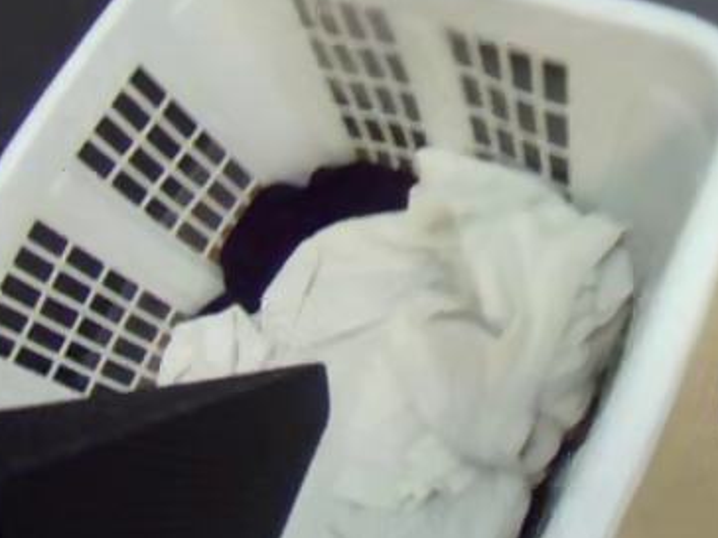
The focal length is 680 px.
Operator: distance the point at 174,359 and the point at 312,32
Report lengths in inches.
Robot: Roughly 11.2 inches in a straight line.
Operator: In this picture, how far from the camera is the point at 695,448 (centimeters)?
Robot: Its depth is about 22.4 centimeters.
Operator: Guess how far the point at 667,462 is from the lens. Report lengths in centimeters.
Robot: Roughly 22.6 centimeters.
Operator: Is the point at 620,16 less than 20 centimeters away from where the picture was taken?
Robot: no
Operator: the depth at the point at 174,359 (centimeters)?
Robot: Close to 55.1 centimeters.
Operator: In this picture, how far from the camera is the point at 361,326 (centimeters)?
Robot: Roughly 51.2 centimeters.
